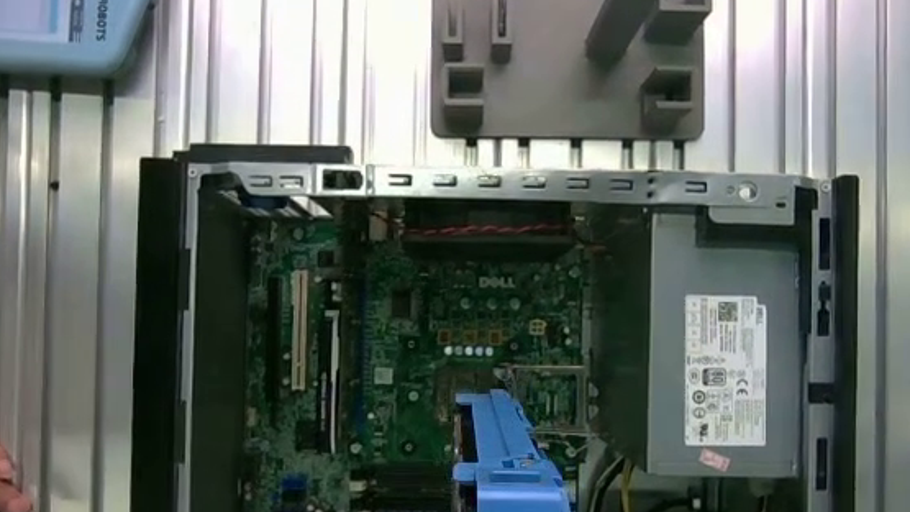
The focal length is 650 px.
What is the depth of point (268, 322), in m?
0.469
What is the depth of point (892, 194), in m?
0.502
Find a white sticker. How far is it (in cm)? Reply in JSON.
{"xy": [723, 325], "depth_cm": 33.8}
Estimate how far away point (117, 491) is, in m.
0.489
